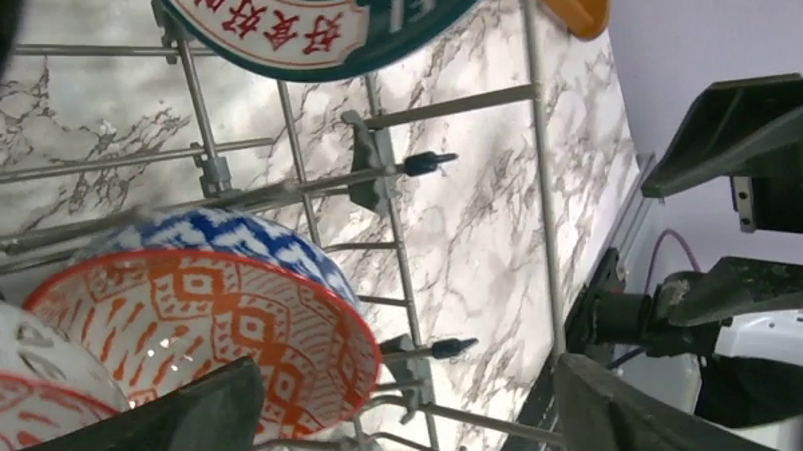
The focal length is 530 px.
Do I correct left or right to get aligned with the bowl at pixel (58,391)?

left

